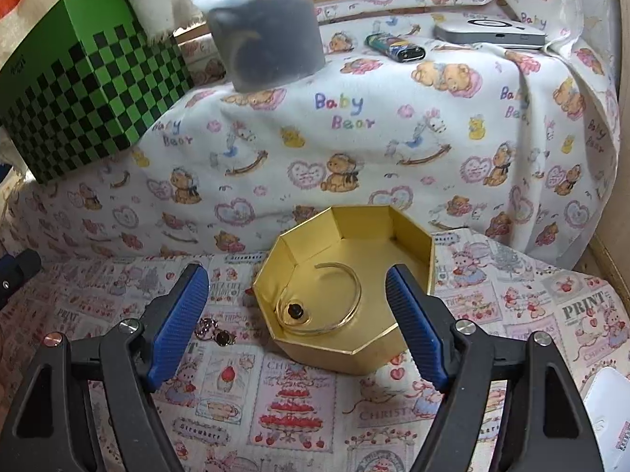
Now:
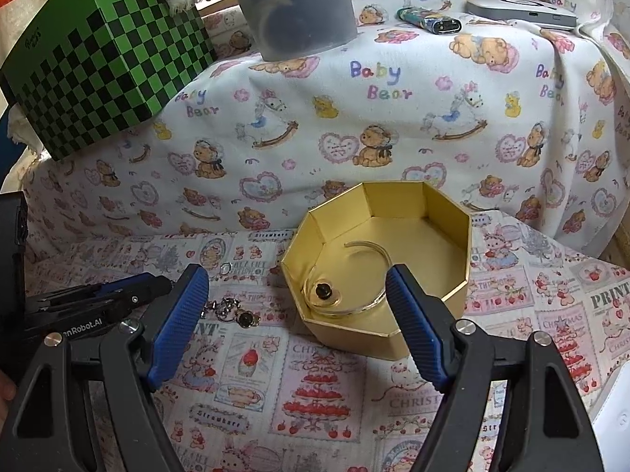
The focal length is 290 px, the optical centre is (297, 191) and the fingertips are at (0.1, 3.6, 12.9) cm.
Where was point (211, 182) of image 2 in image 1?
[188, 207]
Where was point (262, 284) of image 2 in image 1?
[237, 304]
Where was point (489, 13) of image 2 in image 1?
[456, 37]
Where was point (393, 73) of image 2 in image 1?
[356, 103]
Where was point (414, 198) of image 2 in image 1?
[382, 220]
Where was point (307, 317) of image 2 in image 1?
[278, 336]
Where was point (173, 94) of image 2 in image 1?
[150, 123]
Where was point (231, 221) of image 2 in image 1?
[208, 244]
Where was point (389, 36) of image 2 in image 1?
[354, 66]
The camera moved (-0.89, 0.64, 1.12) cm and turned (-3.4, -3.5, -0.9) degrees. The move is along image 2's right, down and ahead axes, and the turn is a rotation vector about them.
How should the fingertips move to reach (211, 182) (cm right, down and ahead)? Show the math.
Match in image 1: (188, 207)
Lens distortion: small
With the camera's turn undone = (188, 207) rotated by (3.4, 3.5, 0.9) degrees = (208, 188)
Disparity in y = 188 - 182 = 6 px, too small to triangulate
Depth ≈ 24.4 cm
Right of the camera ≈ -7.5 cm
Down from the camera ≈ -0.8 cm
Offset = (right, down, depth) - fingertips = (-7.5, -0.8, 24.4) - (0.1, 3.6, 12.9) = (-7.6, -4.4, 11.5) cm
Would closing now pinch that exact spot? no
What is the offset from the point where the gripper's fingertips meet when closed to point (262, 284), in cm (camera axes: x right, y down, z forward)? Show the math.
Match in image 1: (237, 304)
Lens distortion: small
With the camera's turn undone = (237, 304) rotated by (3.4, 3.5, 0.9) degrees = (255, 283)
Disparity in x = 255 - 262 = -7 px, too small to triangulate
Depth ≈ 22.4 cm
Right of the camera ≈ -2.9 cm
Down from the camera ≈ 7.5 cm
Offset = (right, down, depth) - fingertips = (-2.9, 7.5, 22.4) - (0.1, 3.6, 12.9) = (-3.0, 3.9, 9.5) cm
Would closing now pinch that exact spot? no
